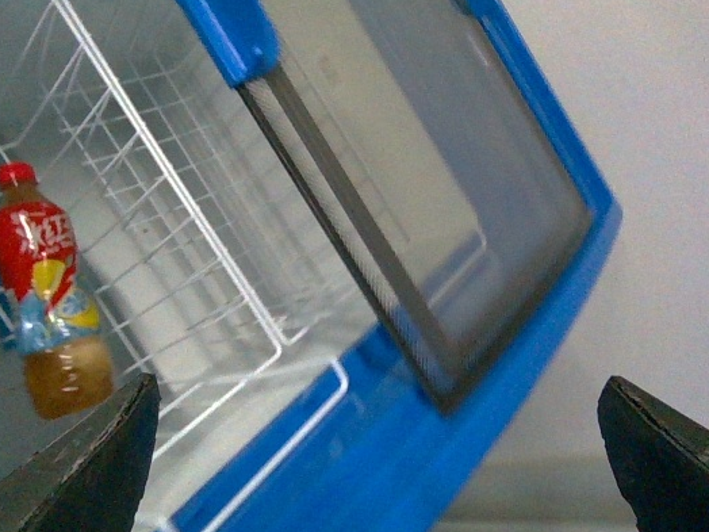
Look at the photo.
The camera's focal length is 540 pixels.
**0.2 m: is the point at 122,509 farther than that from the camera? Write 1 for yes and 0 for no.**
0

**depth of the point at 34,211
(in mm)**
Approximately 421 mm.

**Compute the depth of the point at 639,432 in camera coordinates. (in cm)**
Close to 8.8 cm.

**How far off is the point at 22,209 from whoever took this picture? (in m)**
0.418 m or so.

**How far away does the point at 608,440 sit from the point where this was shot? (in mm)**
About 98 mm from the camera.

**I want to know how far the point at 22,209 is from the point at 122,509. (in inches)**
Approximately 16.3 in.

